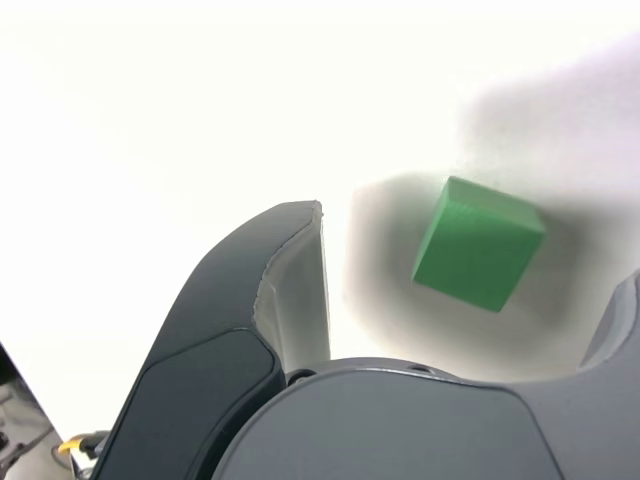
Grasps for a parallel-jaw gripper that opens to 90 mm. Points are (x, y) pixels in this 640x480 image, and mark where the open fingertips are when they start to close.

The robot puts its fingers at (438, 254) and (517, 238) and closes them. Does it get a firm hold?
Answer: No

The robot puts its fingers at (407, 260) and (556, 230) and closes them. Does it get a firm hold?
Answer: Yes

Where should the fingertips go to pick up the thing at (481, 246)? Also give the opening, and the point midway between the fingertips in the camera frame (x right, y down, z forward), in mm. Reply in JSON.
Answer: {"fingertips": [[410, 209], [539, 257]], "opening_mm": 62, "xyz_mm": [73, -4, 183]}

